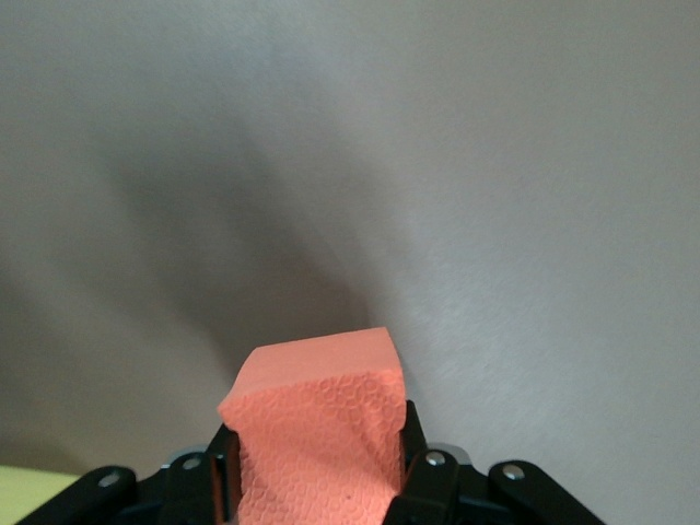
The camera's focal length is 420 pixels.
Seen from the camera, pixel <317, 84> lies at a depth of 20.3 cm.
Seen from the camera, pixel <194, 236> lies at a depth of 20.9 cm.
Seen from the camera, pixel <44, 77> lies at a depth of 20.5 cm.
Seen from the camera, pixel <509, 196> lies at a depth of 20.5 cm.
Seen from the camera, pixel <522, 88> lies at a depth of 20.1 cm.
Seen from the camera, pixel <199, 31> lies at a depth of 20.2 cm.
